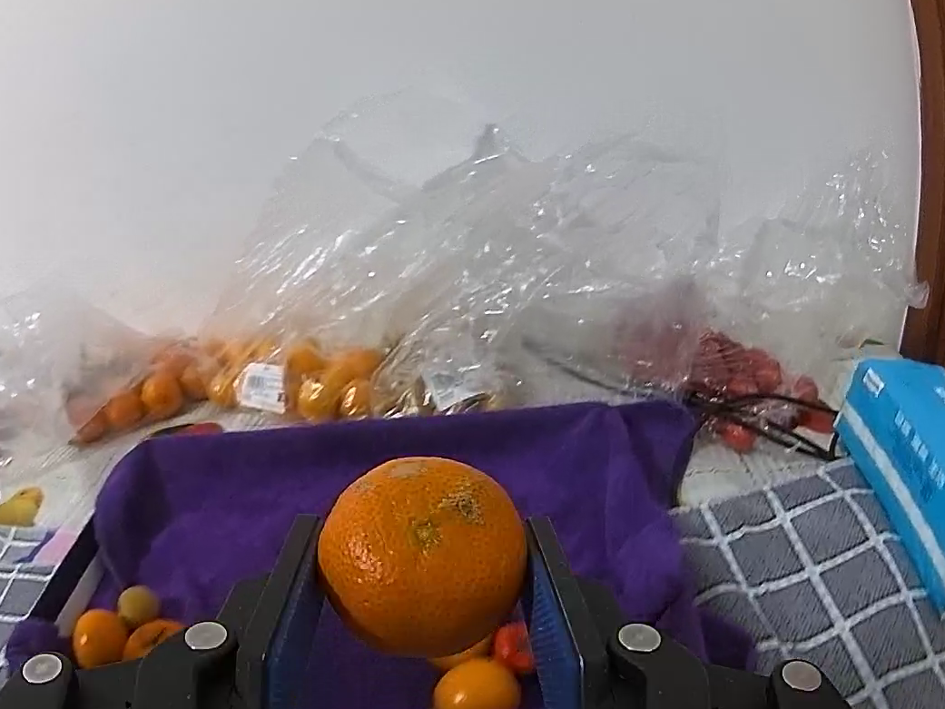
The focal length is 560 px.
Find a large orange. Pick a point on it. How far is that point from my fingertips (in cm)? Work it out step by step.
Where the fingertips would meet: at (427, 542), depth ~ 12.9 cm
Large orange: at (424, 550), depth ~ 9.6 cm
Ahead = object depth - fingertip depth = 9.6 - 12.9 = -3.3 cm
Right of the fingertips ~ -0.1 cm
Down from the fingertips ~ -0.8 cm
Total distance = sqrt(ahead**2 + right**2 + down**2) = sqrt((-3.3)**2 + (-0.1)**2 + (-0.8)**2) = 3.4 cm
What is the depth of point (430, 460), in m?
0.115
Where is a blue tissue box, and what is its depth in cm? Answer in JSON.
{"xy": [903, 436], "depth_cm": 21.8}
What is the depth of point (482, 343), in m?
0.370
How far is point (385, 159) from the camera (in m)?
0.441
